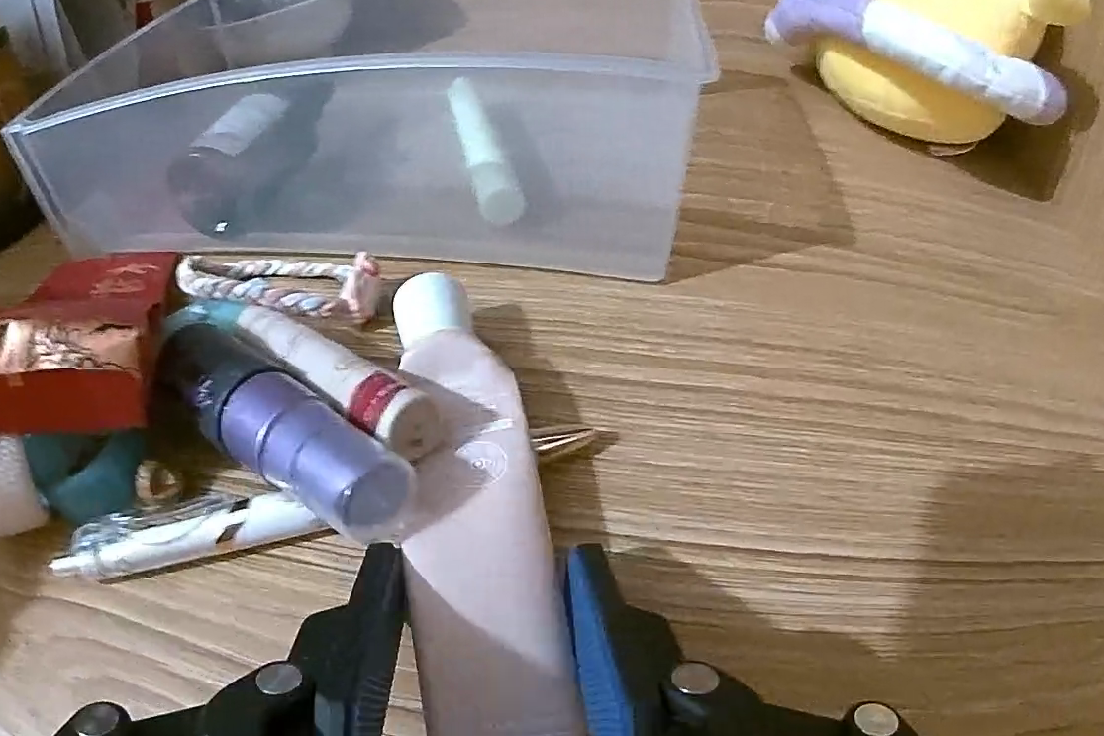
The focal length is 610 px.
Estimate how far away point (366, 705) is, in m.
0.076
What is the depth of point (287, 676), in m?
0.076
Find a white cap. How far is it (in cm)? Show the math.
Pixel: (432, 302)
Edges: (393, 317), (467, 296)
Span in the image = sqrt((467 - 393)^2 + (317 - 296)^2) = 77 px
Real span ≈ 2.0 cm
Depth = focal length * real span / span in the image = 610 * 2.0 / 77 = 15.8 cm
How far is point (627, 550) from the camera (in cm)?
13.2
